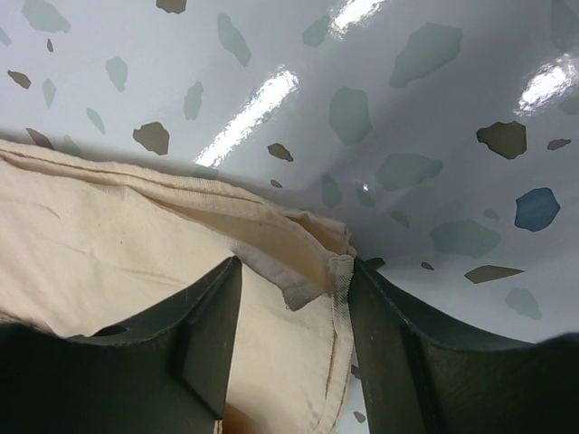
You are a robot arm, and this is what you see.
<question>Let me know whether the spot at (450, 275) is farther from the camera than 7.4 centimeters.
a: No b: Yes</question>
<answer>b</answer>
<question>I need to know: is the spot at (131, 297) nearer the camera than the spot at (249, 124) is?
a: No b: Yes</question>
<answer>a</answer>
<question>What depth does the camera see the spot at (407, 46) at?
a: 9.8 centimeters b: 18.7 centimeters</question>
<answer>a</answer>
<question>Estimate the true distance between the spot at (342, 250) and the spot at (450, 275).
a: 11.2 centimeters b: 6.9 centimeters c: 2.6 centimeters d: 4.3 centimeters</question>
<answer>d</answer>
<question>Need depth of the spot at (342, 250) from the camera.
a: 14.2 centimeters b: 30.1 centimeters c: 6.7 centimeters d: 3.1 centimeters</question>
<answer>a</answer>
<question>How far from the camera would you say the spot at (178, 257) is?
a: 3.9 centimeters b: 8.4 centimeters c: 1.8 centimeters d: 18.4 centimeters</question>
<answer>d</answer>
